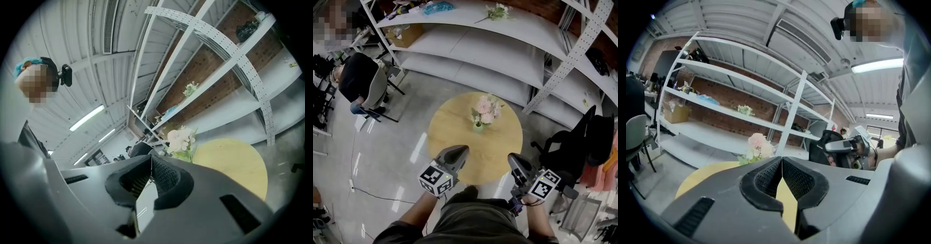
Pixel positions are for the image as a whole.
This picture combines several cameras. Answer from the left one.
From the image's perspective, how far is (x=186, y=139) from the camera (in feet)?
0.814

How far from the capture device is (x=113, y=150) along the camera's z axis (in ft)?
14.965

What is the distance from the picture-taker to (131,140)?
5.090 meters

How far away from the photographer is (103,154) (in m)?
4.338

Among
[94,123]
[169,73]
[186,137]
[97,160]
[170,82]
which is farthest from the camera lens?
[97,160]

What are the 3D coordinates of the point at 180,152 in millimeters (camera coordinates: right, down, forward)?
(108, 123, 256)

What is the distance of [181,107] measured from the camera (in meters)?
0.841

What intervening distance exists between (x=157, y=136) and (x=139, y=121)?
109.3 cm

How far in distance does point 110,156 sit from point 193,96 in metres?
5.731

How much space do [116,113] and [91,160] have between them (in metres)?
4.336

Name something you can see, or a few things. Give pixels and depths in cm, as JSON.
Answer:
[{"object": "flowers", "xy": [181, 139], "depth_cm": 25.2}]

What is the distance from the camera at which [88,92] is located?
148.5 cm

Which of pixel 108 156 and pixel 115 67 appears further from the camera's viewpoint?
pixel 108 156

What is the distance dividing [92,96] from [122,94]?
50.01 inches

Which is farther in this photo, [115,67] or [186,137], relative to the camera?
[115,67]

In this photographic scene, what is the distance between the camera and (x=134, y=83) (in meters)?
1.162

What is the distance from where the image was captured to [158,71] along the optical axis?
1.336 m

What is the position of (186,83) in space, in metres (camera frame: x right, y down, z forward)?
(0.630, -0.697, 1.179)
